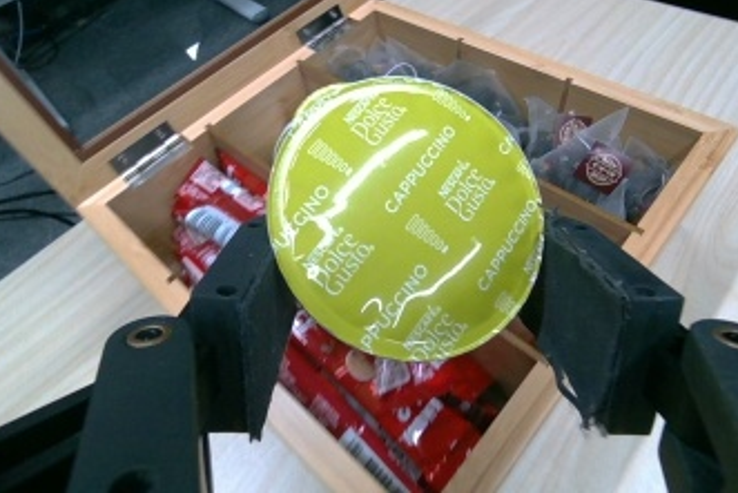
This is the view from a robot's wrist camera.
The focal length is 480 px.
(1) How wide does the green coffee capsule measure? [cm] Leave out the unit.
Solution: 5.0
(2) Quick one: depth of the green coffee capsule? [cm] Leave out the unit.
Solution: 8.3
